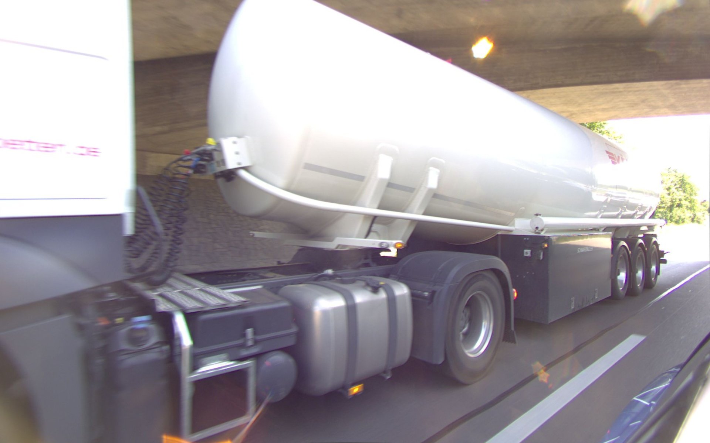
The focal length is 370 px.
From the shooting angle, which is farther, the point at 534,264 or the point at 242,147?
the point at 534,264

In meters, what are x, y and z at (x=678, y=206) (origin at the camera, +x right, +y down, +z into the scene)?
(65.55, -2.13, 73.36)

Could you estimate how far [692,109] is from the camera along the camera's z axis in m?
16.2

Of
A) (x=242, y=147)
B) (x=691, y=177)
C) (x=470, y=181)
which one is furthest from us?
(x=691, y=177)

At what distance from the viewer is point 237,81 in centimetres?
199

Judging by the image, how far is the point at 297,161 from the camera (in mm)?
3202

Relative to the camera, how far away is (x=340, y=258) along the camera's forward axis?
15.0ft

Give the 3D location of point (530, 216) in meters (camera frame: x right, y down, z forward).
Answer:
(2.45, -0.02, 4.98)

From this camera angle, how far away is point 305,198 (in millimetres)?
3342

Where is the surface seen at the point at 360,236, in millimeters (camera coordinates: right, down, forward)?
(105, 190, 3832)

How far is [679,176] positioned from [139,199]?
4069 inches

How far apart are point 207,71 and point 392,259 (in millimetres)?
3652

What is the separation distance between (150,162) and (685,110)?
21.9 meters

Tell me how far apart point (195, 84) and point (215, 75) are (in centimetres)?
12

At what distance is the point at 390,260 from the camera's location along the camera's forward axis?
16.6ft

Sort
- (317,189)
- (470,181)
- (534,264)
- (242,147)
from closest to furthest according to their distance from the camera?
1. (242,147)
2. (317,189)
3. (470,181)
4. (534,264)

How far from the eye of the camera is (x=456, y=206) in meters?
4.05

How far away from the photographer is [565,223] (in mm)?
4805

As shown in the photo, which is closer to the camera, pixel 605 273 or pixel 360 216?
pixel 360 216

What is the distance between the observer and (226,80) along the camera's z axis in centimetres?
195

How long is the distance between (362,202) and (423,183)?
683mm

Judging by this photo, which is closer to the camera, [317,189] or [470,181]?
[317,189]

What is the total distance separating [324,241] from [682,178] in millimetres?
104532
